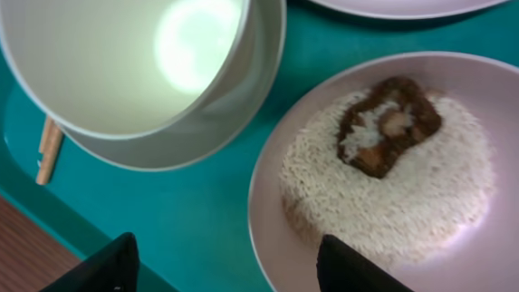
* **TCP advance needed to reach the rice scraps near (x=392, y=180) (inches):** 2.0
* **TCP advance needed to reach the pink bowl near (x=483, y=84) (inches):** 1.7
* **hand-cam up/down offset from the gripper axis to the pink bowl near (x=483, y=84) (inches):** 1.7 up
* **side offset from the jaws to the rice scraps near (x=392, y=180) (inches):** 3.2 to the right
